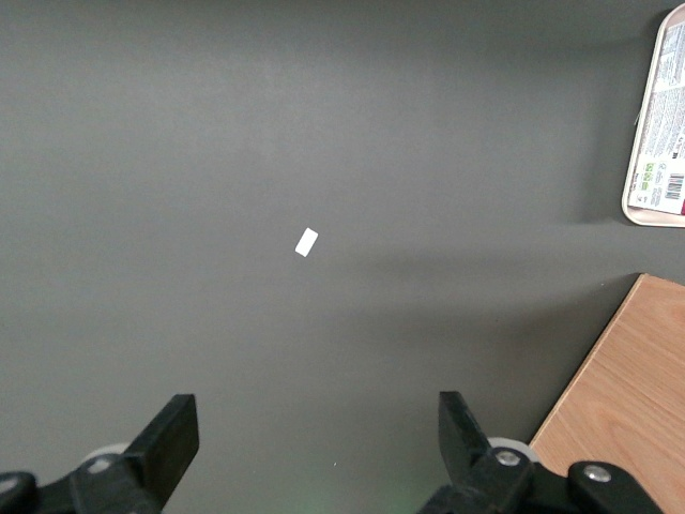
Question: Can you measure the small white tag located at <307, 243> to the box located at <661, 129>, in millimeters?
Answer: approx. 445 millimeters

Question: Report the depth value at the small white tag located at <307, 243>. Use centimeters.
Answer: approx. 56.2 centimeters

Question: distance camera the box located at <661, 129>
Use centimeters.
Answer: approx. 47.9 centimeters

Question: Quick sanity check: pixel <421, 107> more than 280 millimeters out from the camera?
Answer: yes

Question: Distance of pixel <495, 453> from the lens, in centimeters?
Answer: approx. 10.0 centimeters

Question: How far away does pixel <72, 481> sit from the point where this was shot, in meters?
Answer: approx. 0.093 meters

